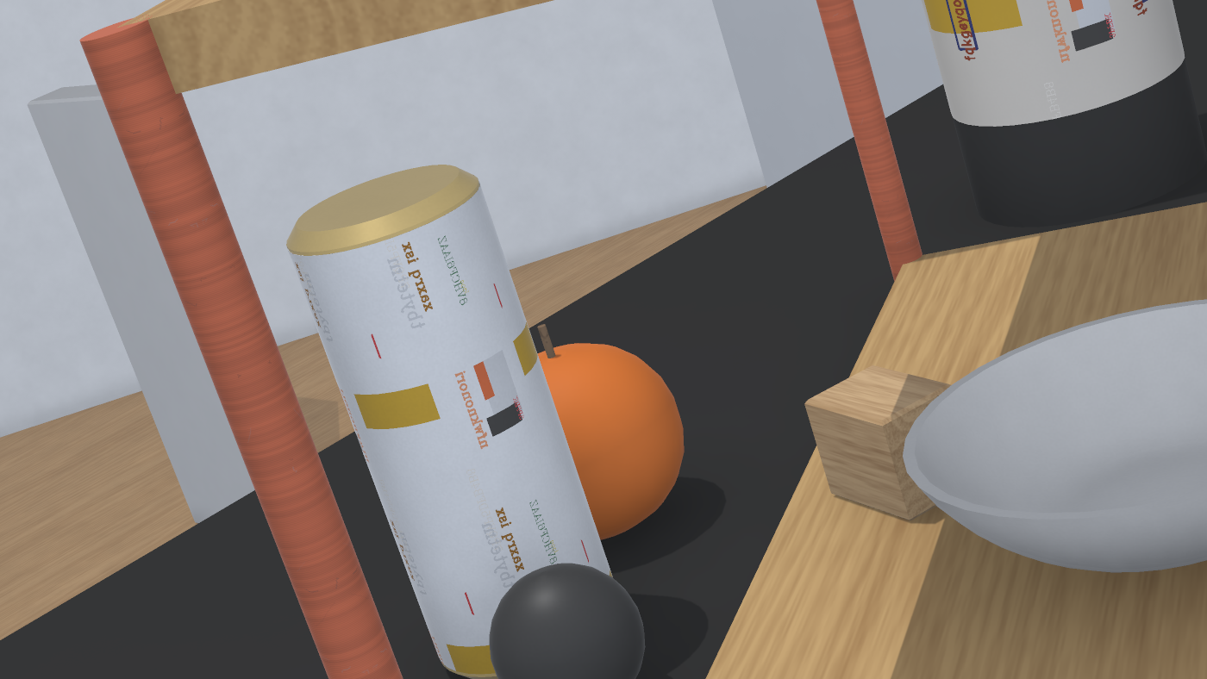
Camera distance of the spot at pixel (766,475)? No need to be exact. 68 centimeters.
What is the distance between the camera and the can near (444,396)? No need to be exact. 57 centimeters.
Tell me the distance from the viewpoint to the block near (872,438). No need to be exact. 58 centimeters.
So how far is the block near (872,438) from the can near (444,396)? No need to be exact. 11 centimeters.
camera to the spot at pixel (0,282) distance pls
No need to be exact. 402 centimeters.
Please tell me the depth of the spot at pixel (382,526) as seen from the camera. No need to be exact. 73 centimeters.
The spot at pixel (627,541) is less than 40 centimeters from camera, true? No.
